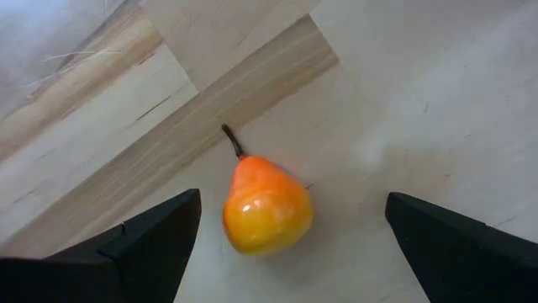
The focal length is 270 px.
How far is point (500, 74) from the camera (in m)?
0.096
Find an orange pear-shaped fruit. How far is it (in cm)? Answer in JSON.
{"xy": [267, 205], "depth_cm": 8.8}
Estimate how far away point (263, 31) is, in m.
0.104
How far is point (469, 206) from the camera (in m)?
0.104
